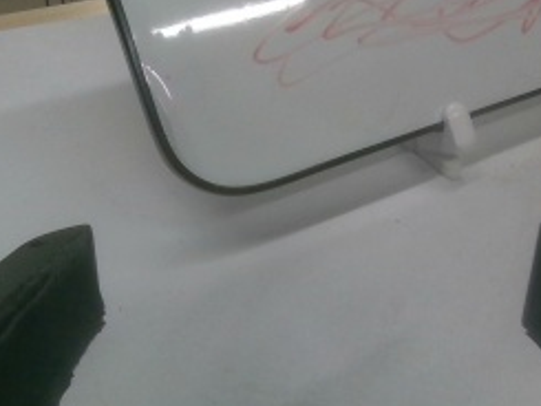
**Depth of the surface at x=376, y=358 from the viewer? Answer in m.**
0.163 metres

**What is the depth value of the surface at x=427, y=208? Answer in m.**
0.216 metres

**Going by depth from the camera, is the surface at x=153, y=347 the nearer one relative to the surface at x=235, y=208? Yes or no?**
yes

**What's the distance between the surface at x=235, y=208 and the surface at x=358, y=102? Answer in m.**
0.070 metres

